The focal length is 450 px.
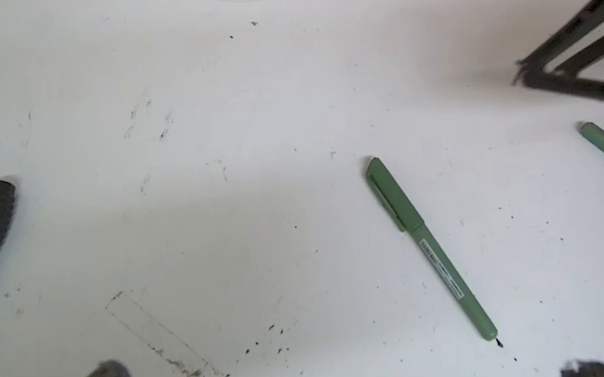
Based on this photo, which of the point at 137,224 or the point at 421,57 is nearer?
the point at 137,224

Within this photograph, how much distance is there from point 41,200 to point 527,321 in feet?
1.09

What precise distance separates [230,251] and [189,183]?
0.06 meters

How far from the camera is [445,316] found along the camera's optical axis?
0.29 m

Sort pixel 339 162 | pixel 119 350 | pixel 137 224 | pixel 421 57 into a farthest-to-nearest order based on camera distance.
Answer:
1. pixel 421 57
2. pixel 339 162
3. pixel 137 224
4. pixel 119 350

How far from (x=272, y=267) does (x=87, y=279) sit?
113 millimetres

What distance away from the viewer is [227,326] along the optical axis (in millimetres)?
292

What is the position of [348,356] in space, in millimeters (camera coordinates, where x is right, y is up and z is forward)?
(31, -94, 285)

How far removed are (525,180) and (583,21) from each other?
0.15 metres

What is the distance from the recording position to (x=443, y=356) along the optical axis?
28.5 centimetres

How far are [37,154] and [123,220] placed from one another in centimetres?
8.2

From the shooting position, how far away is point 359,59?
1.256 feet

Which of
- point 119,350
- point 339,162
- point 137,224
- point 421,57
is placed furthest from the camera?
point 421,57

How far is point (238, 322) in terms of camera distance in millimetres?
293

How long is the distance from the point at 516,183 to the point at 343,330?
17.1cm

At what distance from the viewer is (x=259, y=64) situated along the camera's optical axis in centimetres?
37.7

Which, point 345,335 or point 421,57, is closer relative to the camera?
point 345,335

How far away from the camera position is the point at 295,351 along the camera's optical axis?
0.938ft

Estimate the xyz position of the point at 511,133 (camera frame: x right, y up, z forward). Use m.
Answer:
(0.178, 0.043, 0.354)

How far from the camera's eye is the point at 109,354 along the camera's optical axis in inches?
11.26

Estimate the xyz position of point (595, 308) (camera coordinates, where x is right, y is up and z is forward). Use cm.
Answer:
(20.5, -7.7, 29.7)

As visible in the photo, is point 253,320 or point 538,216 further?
point 538,216

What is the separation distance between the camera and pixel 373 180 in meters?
0.33
